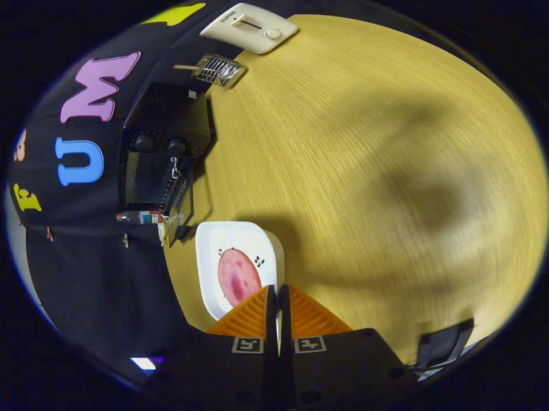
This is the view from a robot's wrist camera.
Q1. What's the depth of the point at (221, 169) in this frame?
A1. Its depth is about 32.3 cm.

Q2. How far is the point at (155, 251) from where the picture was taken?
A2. Close to 93.4 cm.

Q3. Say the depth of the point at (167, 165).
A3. Roughly 37.2 cm from the viewpoint.

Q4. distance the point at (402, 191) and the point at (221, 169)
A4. I'd say 28.8 cm.

